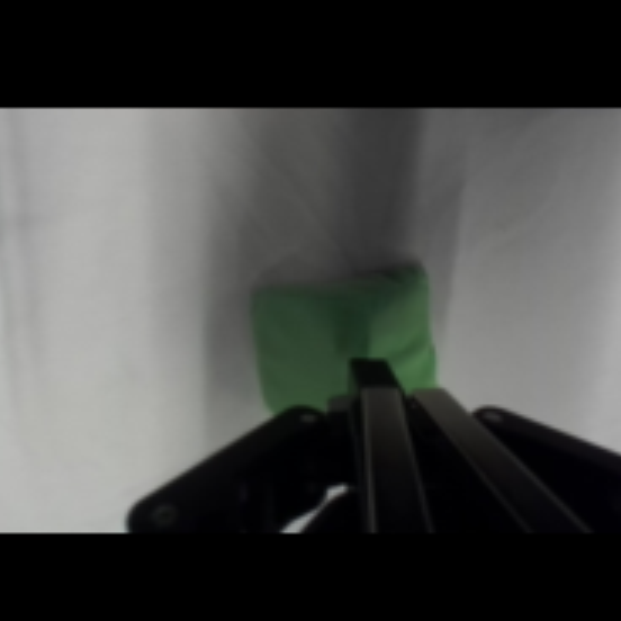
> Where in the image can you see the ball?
ball not found
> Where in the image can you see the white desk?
column 82, row 281
